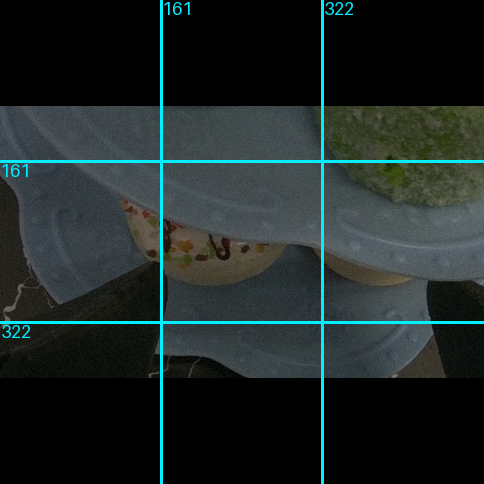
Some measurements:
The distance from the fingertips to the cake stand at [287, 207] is 6 cm.
